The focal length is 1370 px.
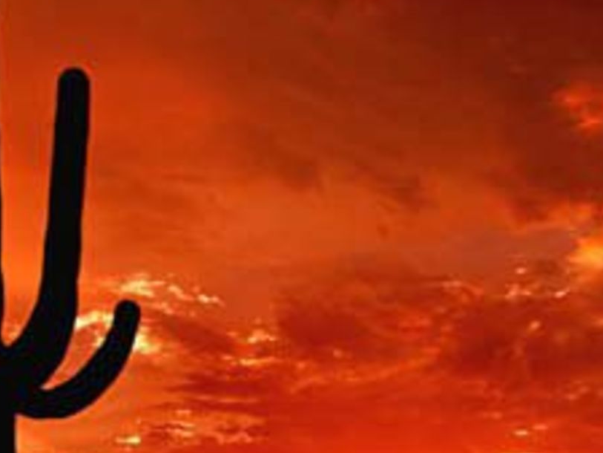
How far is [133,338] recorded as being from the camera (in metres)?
10.9

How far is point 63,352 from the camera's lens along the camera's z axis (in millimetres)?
10093

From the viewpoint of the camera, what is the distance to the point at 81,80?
34.8 ft

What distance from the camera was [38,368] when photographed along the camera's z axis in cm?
995
